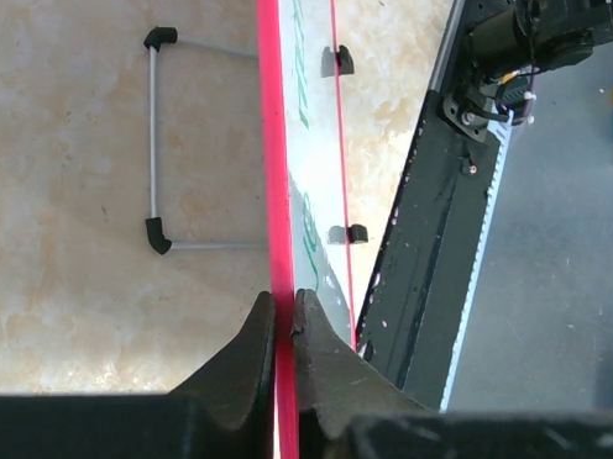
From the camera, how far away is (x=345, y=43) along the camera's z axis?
0.481 m

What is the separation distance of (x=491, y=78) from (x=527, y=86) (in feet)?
0.330

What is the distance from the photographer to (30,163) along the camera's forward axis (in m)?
0.317

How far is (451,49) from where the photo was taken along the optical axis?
0.564 metres

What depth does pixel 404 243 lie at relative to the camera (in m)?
0.502

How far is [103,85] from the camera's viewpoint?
347 mm

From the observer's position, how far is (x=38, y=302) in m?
0.312

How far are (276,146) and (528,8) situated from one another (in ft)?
1.448

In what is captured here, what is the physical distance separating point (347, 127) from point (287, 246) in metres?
0.344

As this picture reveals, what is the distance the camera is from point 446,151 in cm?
54.8

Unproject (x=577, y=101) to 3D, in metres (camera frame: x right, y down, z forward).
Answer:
(0.358, -0.169, 0.717)

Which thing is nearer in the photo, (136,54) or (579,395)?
(136,54)

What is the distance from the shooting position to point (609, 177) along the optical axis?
2.468 feet

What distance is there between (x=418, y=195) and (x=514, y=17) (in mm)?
194

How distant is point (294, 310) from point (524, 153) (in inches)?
22.73

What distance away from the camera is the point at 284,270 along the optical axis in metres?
0.145

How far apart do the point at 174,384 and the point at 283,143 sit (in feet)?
0.843

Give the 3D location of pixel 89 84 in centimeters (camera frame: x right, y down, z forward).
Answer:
(-14.1, -9.4, 34.2)

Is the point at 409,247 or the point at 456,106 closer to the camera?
the point at 409,247

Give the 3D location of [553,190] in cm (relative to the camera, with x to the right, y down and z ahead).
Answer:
(30.1, -4.7, 66.1)

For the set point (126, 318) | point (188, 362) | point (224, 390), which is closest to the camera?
point (224, 390)

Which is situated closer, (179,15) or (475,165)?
(179,15)

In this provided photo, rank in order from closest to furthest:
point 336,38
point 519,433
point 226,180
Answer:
1. point 519,433
2. point 226,180
3. point 336,38
